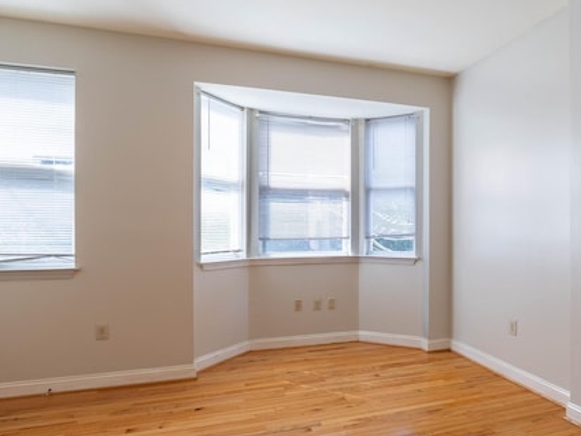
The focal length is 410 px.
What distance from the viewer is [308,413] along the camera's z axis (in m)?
2.58

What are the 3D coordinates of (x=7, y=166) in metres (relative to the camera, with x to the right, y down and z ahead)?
(-1.95, -0.35, 3.23)

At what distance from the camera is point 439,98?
3.92 metres

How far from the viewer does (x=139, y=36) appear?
11.2 feet

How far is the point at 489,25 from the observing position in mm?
2911

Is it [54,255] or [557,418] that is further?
[54,255]

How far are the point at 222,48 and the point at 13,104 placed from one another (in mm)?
1547

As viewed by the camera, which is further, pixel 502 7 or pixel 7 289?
pixel 7 289

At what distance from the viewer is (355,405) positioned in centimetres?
266

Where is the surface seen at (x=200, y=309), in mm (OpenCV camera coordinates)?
(-736, 781, 3576)

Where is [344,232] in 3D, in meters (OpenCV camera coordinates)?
(0.61, 0.16, 4.39)

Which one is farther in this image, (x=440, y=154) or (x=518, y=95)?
(x=440, y=154)

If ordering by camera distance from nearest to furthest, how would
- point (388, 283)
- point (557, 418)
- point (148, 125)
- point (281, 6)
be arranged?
point (557, 418)
point (281, 6)
point (148, 125)
point (388, 283)

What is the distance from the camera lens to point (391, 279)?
412cm

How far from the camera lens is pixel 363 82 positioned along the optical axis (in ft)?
12.4

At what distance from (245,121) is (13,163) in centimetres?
190

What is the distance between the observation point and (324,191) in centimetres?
436

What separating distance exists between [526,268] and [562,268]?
0.34m

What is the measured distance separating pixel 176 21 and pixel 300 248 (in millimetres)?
2279

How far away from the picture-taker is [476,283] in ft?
11.4

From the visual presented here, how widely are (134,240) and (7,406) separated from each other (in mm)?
1349

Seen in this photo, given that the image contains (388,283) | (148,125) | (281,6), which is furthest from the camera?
(388,283)

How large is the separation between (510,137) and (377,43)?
1.31m
